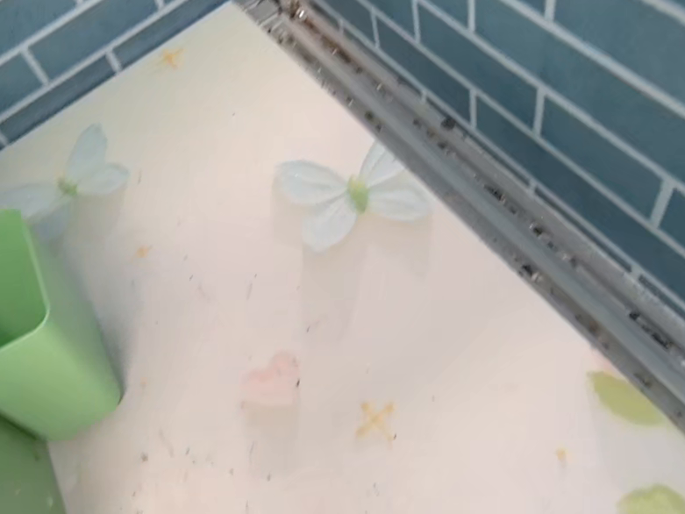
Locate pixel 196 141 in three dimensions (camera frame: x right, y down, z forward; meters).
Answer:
(-0.119, -0.085, 0.481)

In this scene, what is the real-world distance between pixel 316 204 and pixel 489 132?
0.146m

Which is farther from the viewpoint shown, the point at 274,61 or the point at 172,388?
the point at 274,61

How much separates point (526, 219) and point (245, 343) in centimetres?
20.1

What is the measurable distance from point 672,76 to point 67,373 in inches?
13.34

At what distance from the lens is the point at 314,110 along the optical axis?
1.567 feet

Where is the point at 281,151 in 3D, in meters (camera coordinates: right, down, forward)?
(-0.049, -0.073, 0.461)

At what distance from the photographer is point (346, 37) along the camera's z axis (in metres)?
0.590

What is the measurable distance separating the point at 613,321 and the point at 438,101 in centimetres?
23.8

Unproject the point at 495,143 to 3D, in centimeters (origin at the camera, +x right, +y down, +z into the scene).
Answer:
(11.3, -7.7, 47.3)

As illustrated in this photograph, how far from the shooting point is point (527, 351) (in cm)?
34.5

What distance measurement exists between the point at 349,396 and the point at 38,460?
0.626ft

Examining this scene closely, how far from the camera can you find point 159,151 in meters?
0.483

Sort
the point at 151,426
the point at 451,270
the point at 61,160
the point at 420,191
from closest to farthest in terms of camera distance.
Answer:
the point at 151,426 → the point at 451,270 → the point at 420,191 → the point at 61,160

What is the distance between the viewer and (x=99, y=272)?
0.426m

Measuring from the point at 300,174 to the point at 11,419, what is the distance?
0.248 meters

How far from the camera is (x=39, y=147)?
0.512 metres

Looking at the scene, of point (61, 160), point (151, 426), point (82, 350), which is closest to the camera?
point (82, 350)

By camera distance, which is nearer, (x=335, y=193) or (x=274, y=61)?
(x=335, y=193)

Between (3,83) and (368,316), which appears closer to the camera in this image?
(368,316)

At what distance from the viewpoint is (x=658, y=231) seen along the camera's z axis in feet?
1.233

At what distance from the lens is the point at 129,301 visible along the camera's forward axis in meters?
0.407

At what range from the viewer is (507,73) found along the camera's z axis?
41.3cm
